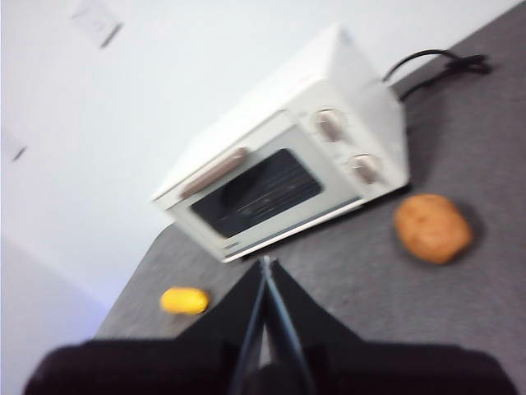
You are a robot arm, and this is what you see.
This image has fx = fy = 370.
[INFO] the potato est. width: 2.7 in.
